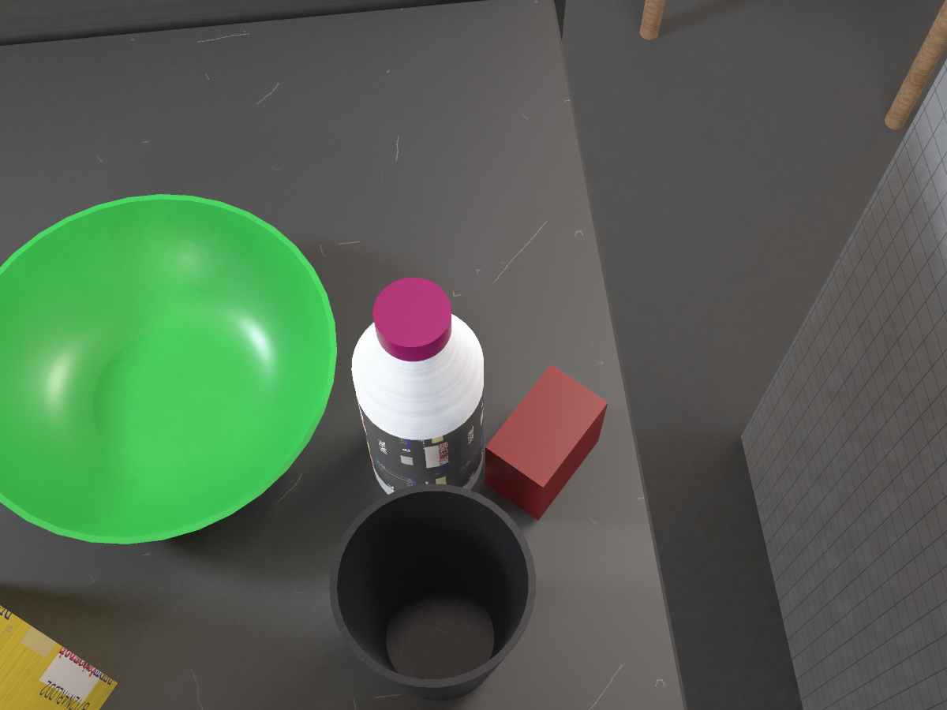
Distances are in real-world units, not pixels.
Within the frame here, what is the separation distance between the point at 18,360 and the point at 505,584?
27.2 cm

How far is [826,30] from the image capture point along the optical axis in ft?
5.901

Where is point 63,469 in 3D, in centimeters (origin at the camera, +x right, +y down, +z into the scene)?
(-20.0, 5.6, 58.5)

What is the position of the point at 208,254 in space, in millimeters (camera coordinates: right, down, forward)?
(-137, -52, 623)

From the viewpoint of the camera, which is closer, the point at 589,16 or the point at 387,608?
the point at 387,608

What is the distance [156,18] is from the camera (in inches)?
28.35

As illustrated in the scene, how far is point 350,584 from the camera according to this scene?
489 mm

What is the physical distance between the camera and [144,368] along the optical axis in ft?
2.029

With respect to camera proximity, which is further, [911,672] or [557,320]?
[911,672]

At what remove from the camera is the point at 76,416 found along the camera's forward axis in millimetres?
606

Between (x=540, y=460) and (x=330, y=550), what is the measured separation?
0.115 meters

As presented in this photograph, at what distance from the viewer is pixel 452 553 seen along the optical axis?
53.6cm

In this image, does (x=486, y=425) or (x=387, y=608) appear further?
(x=486, y=425)

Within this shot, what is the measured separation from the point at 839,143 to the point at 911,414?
0.826m

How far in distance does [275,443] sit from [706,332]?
1.080 metres

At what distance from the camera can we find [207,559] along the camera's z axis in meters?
0.579

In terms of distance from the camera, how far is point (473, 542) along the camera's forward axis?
51.7 cm
